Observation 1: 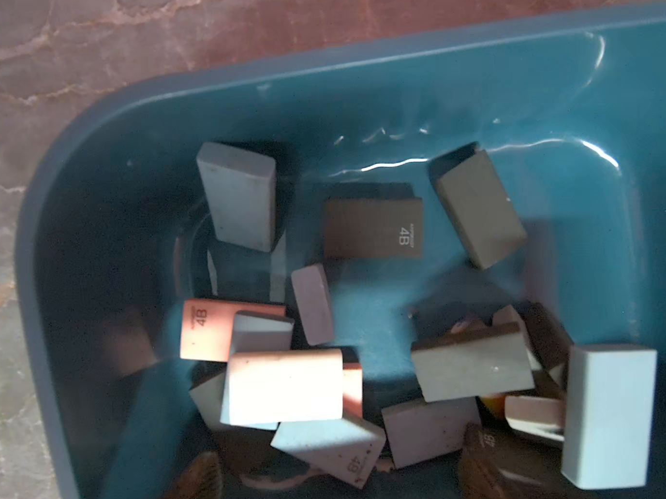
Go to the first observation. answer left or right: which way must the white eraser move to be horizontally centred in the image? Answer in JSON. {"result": "left"}
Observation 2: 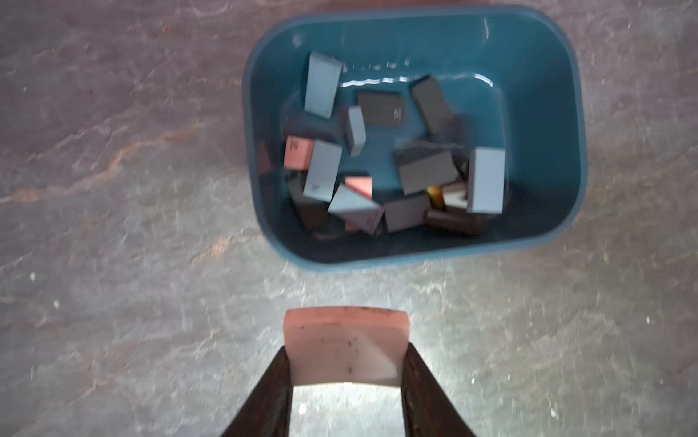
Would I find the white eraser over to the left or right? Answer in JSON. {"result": "right"}
